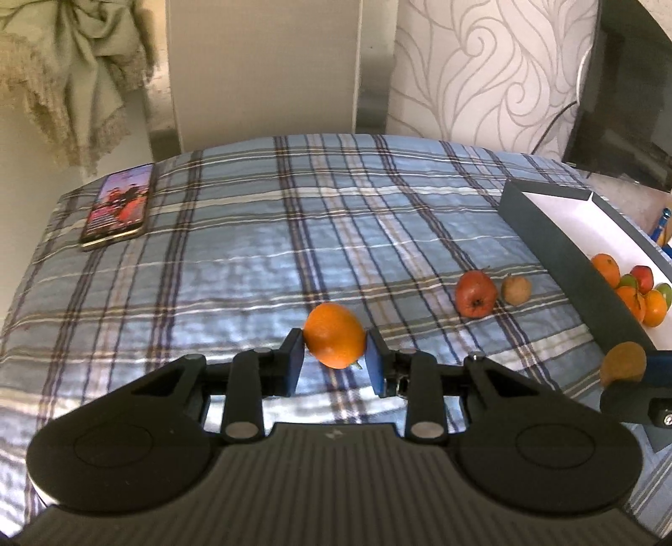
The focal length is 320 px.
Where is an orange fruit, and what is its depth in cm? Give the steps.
Position in the image: (335, 335)
Opposite edges: (310, 312), (358, 359)
Apparent span = √((358 - 310)² + (359 - 312)²) = 67 px
True span ≈ 3.2 cm
Depth = focal length · true span / apparent span = 320 · 3.2 / 67 = 15.3 cm
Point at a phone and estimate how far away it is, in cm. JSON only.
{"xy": [118, 208], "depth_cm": 27.3}
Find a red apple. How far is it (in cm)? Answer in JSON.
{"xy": [475, 293], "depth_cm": 18.9}
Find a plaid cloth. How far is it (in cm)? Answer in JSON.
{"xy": [252, 261], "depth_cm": 23.3}
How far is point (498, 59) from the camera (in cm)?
46.2
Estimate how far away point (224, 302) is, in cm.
20.0
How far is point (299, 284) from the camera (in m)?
0.217
